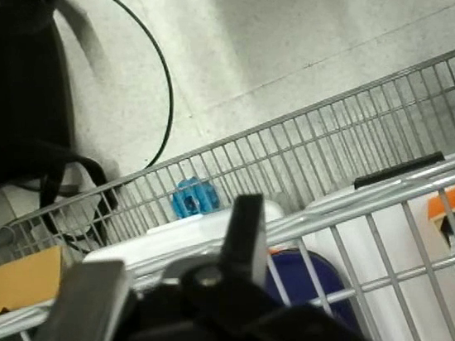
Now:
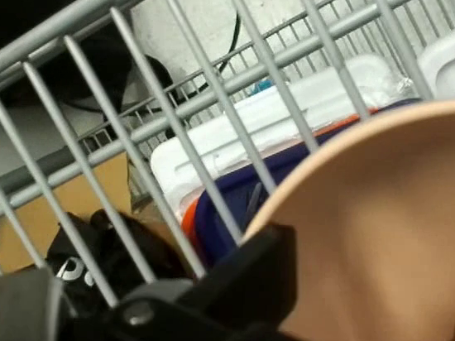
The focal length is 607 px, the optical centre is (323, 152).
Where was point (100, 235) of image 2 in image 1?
hidden
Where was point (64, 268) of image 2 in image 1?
out of view
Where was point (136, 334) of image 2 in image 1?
on the gripper
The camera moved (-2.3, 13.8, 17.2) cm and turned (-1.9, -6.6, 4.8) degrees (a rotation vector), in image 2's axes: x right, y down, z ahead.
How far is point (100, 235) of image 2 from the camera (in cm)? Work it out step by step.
Match in image 1: hidden, so can't triangulate
Depth ≈ 64.3 cm
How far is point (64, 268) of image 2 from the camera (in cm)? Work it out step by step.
Match in image 1: out of view, so can't triangulate
Depth ≈ 64.5 cm
